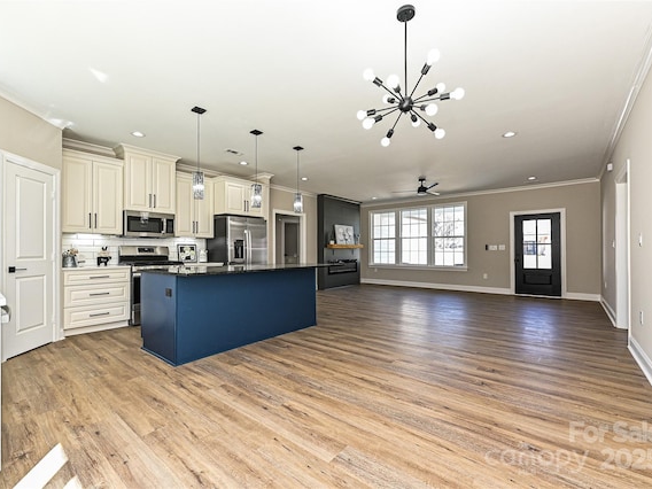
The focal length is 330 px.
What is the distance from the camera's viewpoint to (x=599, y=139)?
180 inches

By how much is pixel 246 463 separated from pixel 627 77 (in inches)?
167

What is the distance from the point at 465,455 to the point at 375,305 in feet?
15.1

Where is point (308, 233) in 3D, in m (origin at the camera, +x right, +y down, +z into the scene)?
(-0.46, -0.28, 8.46)

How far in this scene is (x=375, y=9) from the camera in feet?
6.88

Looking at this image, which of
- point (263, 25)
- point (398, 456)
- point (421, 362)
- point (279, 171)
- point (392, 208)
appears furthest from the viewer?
point (392, 208)

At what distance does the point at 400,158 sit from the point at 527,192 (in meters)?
4.24

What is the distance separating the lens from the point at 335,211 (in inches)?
359

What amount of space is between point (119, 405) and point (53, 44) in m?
2.73

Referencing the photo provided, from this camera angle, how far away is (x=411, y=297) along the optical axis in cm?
745

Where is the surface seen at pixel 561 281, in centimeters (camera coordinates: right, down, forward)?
(525, 83, 744)

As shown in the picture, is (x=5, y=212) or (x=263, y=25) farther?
(x=5, y=212)

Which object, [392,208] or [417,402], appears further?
[392,208]

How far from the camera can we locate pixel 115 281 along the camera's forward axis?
14.9 ft

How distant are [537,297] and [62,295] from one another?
8.82 m

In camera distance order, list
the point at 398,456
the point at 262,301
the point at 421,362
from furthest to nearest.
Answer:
1. the point at 262,301
2. the point at 421,362
3. the point at 398,456

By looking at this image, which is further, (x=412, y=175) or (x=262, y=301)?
(x=412, y=175)

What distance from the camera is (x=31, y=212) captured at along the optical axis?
359 cm

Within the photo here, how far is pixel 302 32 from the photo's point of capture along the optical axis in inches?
91.7

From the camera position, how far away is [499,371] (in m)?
2.99

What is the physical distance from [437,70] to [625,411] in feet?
9.48

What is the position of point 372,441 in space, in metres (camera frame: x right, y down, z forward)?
(0.27, 1.14, 1.92)

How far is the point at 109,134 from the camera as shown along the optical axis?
14.1 ft
